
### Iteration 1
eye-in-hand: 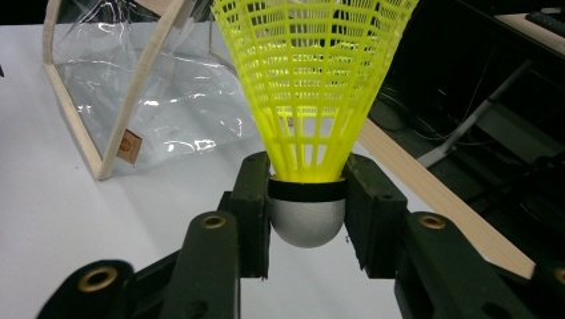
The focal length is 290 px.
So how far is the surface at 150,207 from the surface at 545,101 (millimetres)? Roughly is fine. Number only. 1576
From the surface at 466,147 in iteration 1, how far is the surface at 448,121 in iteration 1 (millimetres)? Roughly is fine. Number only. 206

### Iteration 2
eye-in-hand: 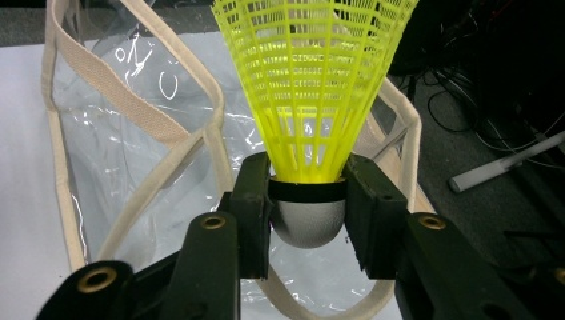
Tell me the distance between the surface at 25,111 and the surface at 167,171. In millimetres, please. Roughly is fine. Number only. 263
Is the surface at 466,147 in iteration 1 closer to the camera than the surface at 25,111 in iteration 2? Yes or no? No
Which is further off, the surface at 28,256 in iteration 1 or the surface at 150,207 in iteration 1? surface at 150,207 in iteration 1
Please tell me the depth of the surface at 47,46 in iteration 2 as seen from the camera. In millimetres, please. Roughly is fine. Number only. 245
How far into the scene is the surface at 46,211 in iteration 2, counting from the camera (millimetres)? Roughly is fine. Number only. 268
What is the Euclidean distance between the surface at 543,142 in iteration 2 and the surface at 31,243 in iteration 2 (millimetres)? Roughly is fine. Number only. 1619
